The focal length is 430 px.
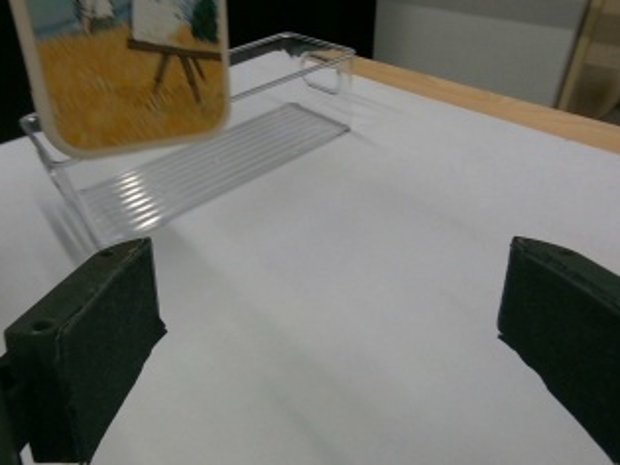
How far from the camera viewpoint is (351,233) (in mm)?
295

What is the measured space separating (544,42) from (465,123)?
1.141 meters

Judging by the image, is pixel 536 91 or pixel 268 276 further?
pixel 536 91

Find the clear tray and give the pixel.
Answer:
(201, 144)

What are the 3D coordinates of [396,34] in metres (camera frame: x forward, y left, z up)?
(1.651, -0.331, 0.759)

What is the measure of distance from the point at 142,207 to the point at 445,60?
1.517 m

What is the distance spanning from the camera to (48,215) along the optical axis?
334 millimetres

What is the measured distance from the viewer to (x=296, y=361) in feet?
0.726

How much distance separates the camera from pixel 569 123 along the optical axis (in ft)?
1.431

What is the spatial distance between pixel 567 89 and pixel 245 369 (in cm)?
146.0

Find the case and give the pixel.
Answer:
[121, 75]

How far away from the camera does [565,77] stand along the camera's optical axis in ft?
4.307

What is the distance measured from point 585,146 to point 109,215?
1.236 ft

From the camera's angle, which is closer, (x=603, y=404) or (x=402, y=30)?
(x=603, y=404)

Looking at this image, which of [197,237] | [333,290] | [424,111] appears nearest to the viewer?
[333,290]

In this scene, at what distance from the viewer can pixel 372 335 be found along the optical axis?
0.230 m

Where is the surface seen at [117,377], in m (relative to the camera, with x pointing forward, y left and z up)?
(0.077, 0.036, -0.027)

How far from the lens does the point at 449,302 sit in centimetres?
24.5

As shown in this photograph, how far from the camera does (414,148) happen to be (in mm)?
375
